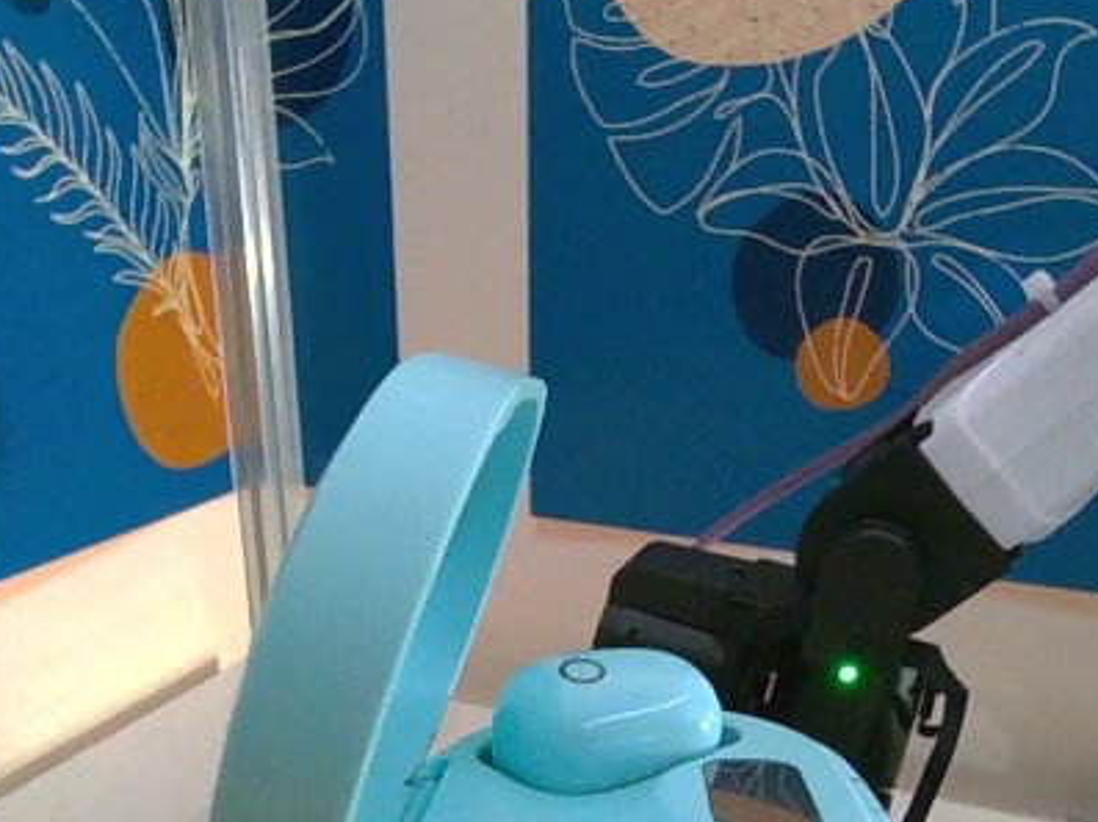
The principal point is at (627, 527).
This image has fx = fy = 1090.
Prompt: camera frame is x right, y down, z forward. where is the earbud, in mm?
Response: (-2, 16, 91)

